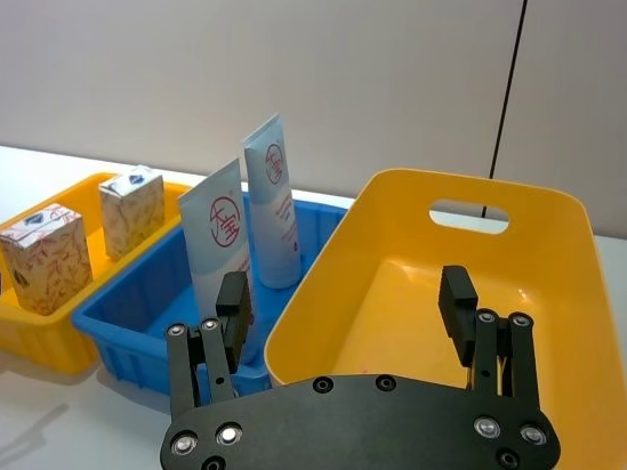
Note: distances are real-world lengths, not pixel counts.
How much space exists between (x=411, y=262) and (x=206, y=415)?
1.330 ft

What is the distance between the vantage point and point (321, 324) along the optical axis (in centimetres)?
35.6

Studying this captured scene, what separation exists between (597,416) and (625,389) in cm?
3.5

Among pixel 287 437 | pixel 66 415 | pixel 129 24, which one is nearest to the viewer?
pixel 287 437

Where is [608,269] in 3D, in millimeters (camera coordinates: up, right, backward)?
(-40, 336, -498)

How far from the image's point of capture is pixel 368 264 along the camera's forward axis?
1.552ft

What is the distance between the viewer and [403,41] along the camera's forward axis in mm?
525

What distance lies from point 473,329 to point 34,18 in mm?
794

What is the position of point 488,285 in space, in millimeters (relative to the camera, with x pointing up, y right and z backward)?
(-52, 180, -456)

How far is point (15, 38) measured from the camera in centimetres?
70.9

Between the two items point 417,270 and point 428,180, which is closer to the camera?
point 428,180

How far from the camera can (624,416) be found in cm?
20.7

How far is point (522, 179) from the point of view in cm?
56.5

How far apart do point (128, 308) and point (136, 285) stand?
0.021 m

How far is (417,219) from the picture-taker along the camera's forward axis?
0.469 meters

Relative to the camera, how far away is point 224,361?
0.480 feet

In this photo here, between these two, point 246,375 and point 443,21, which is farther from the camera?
point 443,21

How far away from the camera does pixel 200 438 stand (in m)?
0.111

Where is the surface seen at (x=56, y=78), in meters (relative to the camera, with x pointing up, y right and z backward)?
(0.253, -0.413, -0.725)

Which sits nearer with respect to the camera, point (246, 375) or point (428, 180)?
point (246, 375)

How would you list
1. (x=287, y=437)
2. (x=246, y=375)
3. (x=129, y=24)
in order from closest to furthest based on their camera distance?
(x=287, y=437) → (x=246, y=375) → (x=129, y=24)

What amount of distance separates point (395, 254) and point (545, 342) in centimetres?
17.8

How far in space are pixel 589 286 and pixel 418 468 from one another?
28.2 cm
